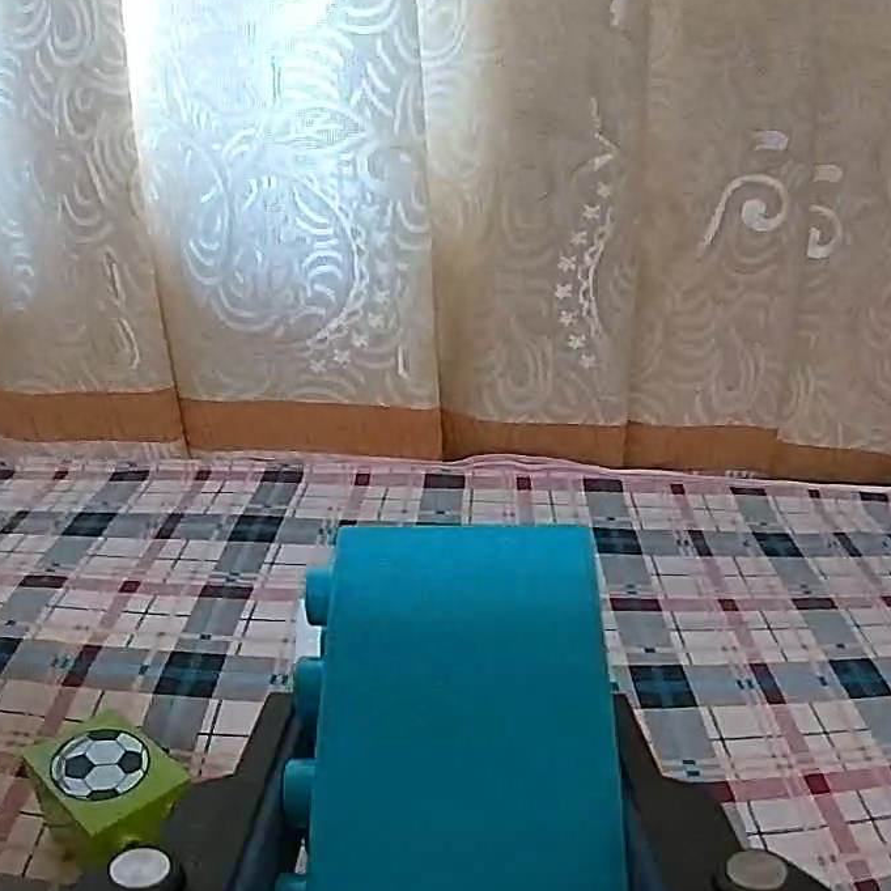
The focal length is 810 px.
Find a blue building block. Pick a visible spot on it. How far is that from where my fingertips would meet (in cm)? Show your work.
Where the fingertips would meet: pixel (447, 728), depth ~ 12.9 cm
Blue building block: pixel (465, 796), depth ~ 9.3 cm
Forward = object depth - fingertip depth = 9.3 - 12.9 = -3.6 cm
Right of the fingertips ~ 0.2 cm
Down from the fingertips ~ -0.2 cm
Distance = sqrt(forward**2 + right**2 + down**2) = sqrt((-3.6)**2 + 0.2**2 + (-0.2)**2) = 3.6 cm
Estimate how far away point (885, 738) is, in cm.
24.8
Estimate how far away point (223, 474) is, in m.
0.42
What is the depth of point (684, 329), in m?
0.41
